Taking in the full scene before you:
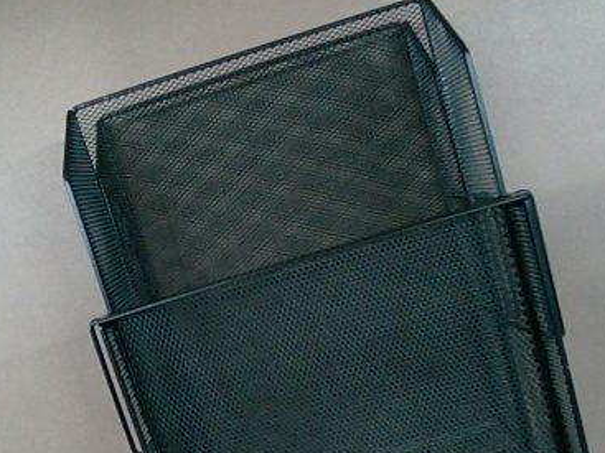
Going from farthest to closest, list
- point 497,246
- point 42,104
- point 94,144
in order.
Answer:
point 42,104, point 94,144, point 497,246

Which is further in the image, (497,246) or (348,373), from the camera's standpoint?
(348,373)

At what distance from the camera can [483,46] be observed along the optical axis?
0.508 m

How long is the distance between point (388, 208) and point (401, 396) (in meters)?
0.151

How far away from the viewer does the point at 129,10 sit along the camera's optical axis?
0.490 meters

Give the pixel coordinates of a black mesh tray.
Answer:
(317, 317)

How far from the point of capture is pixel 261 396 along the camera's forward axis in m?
0.510

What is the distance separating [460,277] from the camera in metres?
0.515

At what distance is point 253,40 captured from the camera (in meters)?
0.497

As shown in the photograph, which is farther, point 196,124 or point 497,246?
point 196,124

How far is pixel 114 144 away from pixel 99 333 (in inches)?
7.19

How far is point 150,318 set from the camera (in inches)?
14.82

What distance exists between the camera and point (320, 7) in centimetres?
49.9

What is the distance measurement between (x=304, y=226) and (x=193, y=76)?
5.58 inches

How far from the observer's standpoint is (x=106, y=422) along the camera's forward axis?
50.3 centimetres

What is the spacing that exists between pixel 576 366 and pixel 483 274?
0.441 ft

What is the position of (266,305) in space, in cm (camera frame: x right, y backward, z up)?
(-2.9, -50.7, -6.3)

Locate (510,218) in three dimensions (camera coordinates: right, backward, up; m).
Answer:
(0.116, -0.379, 0.004)
